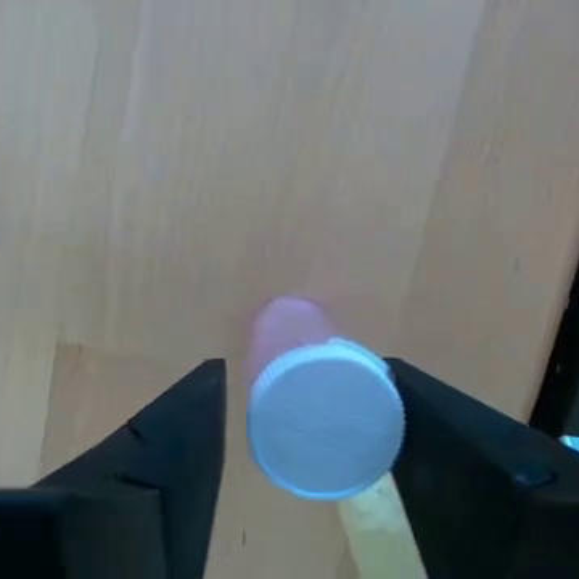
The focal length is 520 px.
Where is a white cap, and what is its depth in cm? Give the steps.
Position in the image: (327, 407)
Endpoints: (305, 345), (345, 498)
Span in the image = sqrt((345 - 305)^2 + (498 - 345)^2) = 158 px
Real span ≈ 2.7 cm
Distance = focal length * real span / span in the image = 520 * 2.7 / 158 = 8.9 cm
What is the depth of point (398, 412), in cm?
8.3
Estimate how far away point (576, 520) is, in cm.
4.7
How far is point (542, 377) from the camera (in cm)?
16.0
